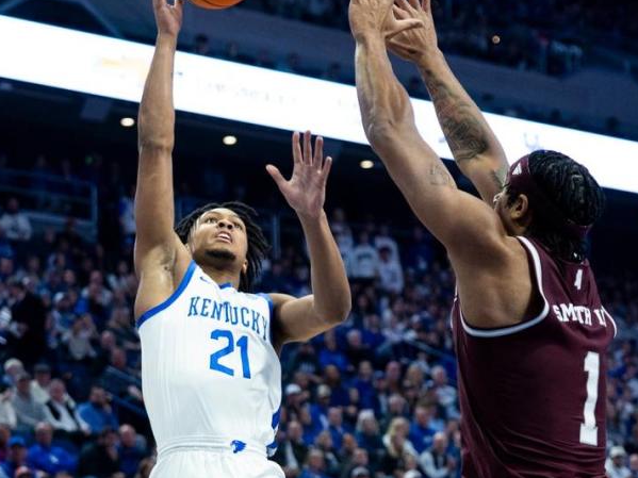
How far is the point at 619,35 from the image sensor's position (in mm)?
29873

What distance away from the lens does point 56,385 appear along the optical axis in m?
14.4

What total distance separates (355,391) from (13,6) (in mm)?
6422

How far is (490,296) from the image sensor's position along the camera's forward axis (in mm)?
4168

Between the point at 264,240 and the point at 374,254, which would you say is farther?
the point at 374,254

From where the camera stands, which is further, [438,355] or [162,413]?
[438,355]

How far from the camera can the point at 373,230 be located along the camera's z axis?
74.6ft

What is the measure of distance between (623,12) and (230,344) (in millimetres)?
28127

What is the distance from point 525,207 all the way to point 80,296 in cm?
1322

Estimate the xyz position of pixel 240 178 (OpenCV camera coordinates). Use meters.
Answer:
(-1.30, -1.00, 24.66)

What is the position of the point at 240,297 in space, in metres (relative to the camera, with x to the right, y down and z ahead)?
(-0.30, 0.23, 5.73)

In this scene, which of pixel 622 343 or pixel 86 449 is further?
pixel 622 343

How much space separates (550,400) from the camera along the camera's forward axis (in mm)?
4235

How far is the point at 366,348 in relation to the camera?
62.1ft

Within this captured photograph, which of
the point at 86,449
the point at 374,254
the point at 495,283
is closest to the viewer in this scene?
the point at 495,283

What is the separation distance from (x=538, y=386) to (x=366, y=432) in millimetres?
11992

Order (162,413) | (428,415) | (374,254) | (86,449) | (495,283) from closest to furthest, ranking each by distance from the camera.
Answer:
(495,283) → (162,413) → (86,449) → (428,415) → (374,254)

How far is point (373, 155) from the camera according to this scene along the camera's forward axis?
23.6m

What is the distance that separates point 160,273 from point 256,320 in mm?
409

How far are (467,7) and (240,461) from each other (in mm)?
21452

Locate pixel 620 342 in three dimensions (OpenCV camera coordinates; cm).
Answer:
(473, 162, 2343)

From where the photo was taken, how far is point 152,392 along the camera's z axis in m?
5.52

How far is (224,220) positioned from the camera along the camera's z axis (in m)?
5.90
